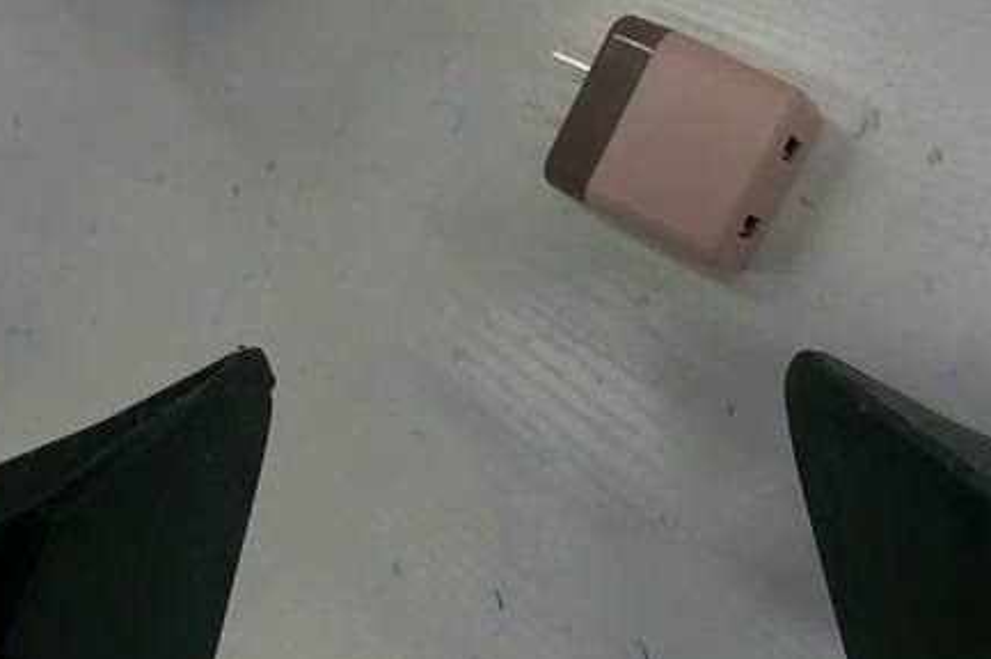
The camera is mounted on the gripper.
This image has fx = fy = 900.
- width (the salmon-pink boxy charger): 4.8 centimetres
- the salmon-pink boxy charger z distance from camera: 18.1 centimetres
